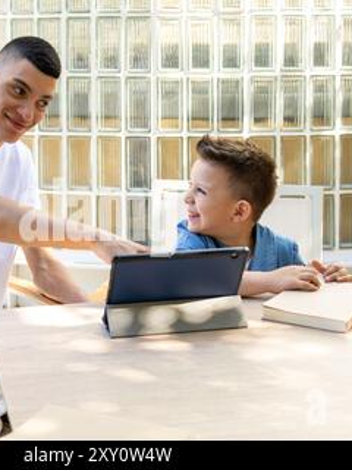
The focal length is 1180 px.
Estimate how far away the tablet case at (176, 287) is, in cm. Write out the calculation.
Opposite edges: (106, 296), (240, 286)
Real span ≈ 26.7 cm
Span in pixels = √((240 − 106)² + (296 − 286)²) = 134 px
Depth = focal length × real span / span in pixels = 1180 × 26.7 / 134 = 235.1 cm
